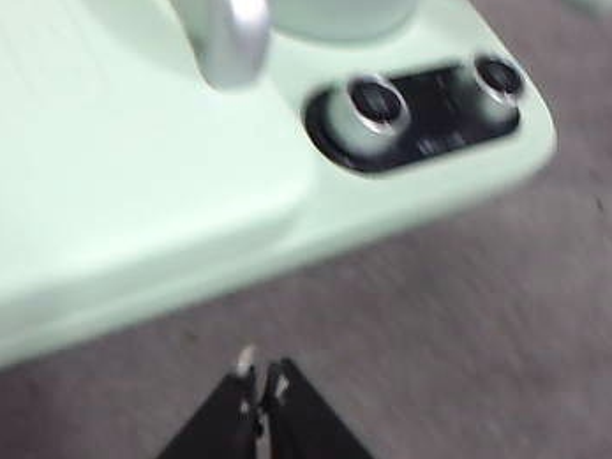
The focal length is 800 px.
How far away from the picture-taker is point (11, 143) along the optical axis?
0.245m

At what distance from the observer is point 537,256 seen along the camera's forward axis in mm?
452

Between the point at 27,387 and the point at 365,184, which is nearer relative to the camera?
the point at 27,387

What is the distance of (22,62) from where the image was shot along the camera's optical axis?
0.263 m

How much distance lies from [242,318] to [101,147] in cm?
12.2

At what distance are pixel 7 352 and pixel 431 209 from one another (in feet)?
0.628

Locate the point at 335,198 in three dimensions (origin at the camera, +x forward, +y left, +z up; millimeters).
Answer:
(332, -12, 13)

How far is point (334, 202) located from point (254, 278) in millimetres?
48

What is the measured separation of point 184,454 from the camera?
92mm

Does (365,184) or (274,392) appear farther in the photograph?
(365,184)

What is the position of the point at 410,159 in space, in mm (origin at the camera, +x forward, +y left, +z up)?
(359, -46, 31)

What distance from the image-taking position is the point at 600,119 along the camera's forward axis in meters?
0.550

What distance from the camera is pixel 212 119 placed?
284mm

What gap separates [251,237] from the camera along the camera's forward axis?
0.921 ft

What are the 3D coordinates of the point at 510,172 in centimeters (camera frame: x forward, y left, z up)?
(39.1, -9.8, 2.8)

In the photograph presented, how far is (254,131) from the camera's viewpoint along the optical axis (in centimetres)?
28.9

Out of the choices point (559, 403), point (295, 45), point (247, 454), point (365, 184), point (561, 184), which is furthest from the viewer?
point (561, 184)

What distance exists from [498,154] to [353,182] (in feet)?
0.291

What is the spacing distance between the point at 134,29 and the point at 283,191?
0.273ft

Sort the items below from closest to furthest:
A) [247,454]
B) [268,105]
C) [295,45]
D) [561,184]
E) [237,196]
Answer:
[247,454], [237,196], [268,105], [295,45], [561,184]

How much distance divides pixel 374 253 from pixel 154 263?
6.70 inches

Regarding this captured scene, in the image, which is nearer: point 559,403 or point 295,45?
point 295,45

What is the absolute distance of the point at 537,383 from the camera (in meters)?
0.405
